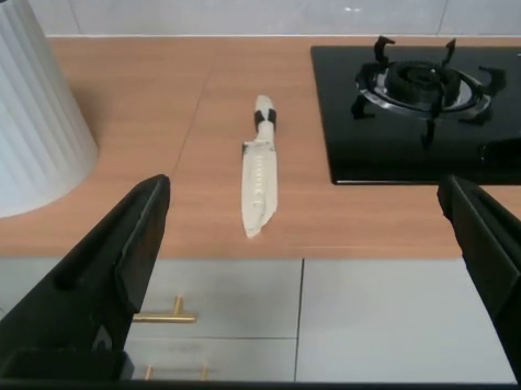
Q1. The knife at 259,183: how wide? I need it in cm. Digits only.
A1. 4.1

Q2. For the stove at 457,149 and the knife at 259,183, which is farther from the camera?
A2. stove

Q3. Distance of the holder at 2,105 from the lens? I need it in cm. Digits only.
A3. 33.3

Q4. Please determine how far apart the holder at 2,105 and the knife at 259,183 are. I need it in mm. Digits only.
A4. 257

